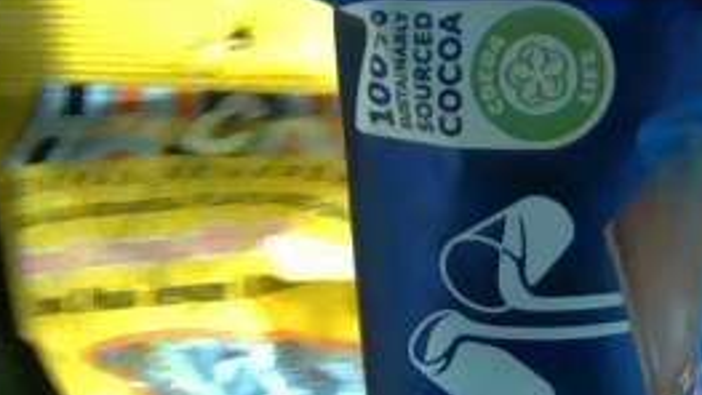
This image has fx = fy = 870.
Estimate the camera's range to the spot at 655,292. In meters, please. Approximately 0.069 m.
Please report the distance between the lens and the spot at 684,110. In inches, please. Approximately 2.5 in.
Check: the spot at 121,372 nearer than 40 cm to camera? Yes.
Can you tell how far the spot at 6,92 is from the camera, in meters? Approximately 0.196 m.
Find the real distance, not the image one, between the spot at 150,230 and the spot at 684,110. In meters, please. Approximately 0.118 m.
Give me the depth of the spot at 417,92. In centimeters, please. Approximately 6.7 cm.
